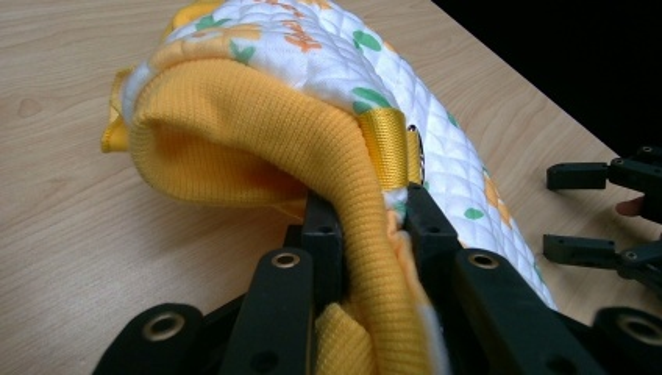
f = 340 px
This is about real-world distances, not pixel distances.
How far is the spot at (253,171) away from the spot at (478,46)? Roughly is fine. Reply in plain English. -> Roughly 15 in in a straight line.
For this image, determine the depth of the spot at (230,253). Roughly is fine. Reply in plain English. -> 7 in or so.
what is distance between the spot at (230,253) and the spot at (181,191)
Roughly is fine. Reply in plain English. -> Roughly 4 in in a straight line.
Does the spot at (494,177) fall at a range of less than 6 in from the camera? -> no
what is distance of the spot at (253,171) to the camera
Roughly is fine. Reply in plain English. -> That's 4 in.
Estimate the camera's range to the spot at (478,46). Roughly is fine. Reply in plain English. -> Somewhere near 15 in.
